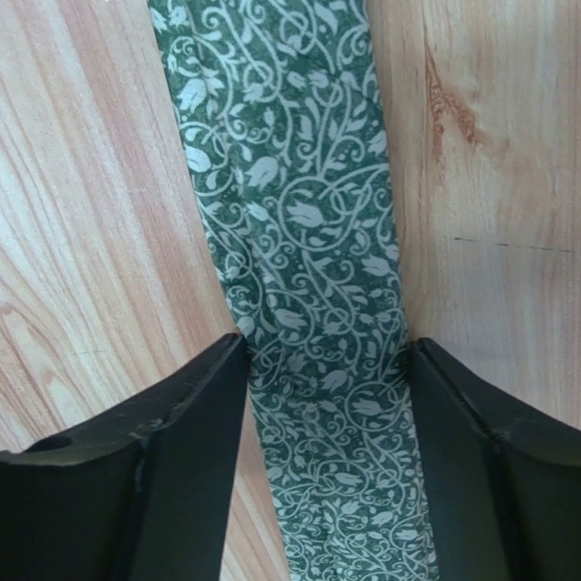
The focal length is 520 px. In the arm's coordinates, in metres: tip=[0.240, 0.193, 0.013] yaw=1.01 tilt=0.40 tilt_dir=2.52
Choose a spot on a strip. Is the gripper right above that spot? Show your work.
Strip: pixel (269, 69)
Where the gripper would land: (327, 348)
Error right in the picture ≈ -0.012 m
Error up in the picture ≈ 0.075 m
Picture right, in the arm's axes = (cos(yaw), sin(yaw)) = (cos(1.01), sin(1.01)) = (0.532, 0.847)
Picture up, in the arm's axes = (-sin(yaw), cos(yaw)) = (-0.847, 0.532)
Move = error right · picture right + error up · picture up = -0.012 · (0.532, 0.847) + 0.075 · (-0.847, 0.532) = (-0.070, 0.030) m
Target = tip + move = (0.240, 0.193) + (-0.070, 0.030) = (0.170, 0.223) m
Length of the move = √((-0.070)² + 0.030²) = 0.076 m
Lined up (within 0.02 m)? 0.076 ≥ 0.02, so no
